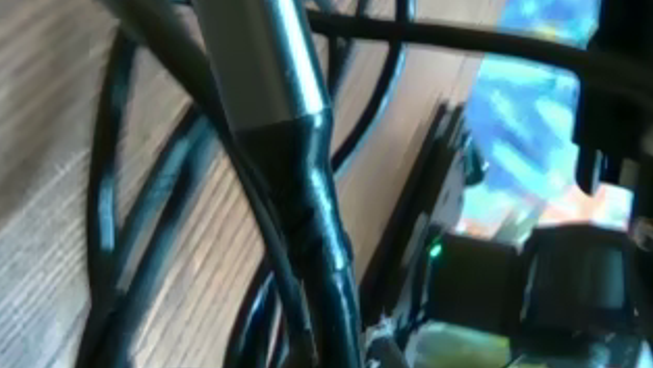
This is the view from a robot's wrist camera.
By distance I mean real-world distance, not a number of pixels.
> Q: distance between the point at (624,117) and the point at (15,254)? No need to be exact. Answer in a sentence.
A straight line from the point at (624,117) to the point at (15,254) would be 156 mm long.
> Tell me which of the point at (48,169) and the point at (344,1) sits nearer to the lens. Answer in a sentence.
In the comparison between the point at (48,169) and the point at (344,1), the closer to the camera is the point at (48,169).
> How far from the point at (48,169) is the point at (344,1)? No need to be exact. Answer in a sentence.
A straight line from the point at (344,1) to the point at (48,169) would be 196 mm long.
> How far is the point at (493,136) to the point at (275,117)? No need to be exact. Answer in a sentence.
The point at (275,117) lies at a distance from the point at (493,136) of about 1079 mm.
> Is the point at (493,136) nearer to the camera than the point at (15,254), or the other way round? Answer in a sentence.
Weighing the point at (15,254) against the point at (493,136) for camera distance, the nearer is the point at (15,254).
> So which is further, the point at (545,28) or the point at (624,117)? Answer in a sentence.
Of the point at (545,28) and the point at (624,117), the more distant from the viewpoint is the point at (545,28).
> what is distance of the point at (275,117) to the camera
No need to be exact. Answer in a sentence.
Relative to the camera, the point at (275,117) sits at a depth of 74 mm.
